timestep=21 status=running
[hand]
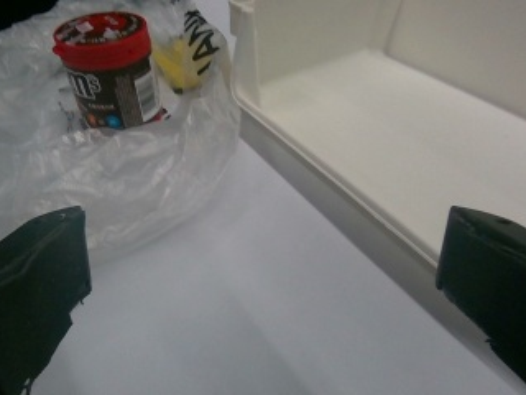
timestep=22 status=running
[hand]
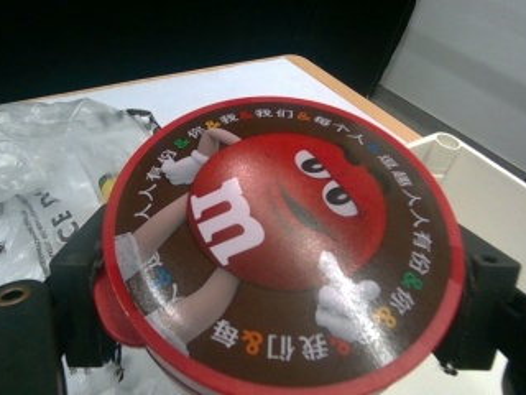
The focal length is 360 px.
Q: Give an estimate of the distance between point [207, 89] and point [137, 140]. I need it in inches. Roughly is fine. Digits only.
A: 7
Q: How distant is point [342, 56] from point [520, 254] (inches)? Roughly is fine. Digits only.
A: 47
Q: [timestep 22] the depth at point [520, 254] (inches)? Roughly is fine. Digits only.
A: 10
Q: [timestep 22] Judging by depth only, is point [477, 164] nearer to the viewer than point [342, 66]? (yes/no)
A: Yes.
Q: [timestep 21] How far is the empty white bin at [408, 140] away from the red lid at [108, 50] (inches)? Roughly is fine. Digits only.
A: 9
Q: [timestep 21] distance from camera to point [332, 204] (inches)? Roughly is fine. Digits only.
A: 9
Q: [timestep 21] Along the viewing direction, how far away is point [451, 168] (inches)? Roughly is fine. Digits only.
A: 10
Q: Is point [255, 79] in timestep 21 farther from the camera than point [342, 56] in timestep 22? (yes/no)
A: No.
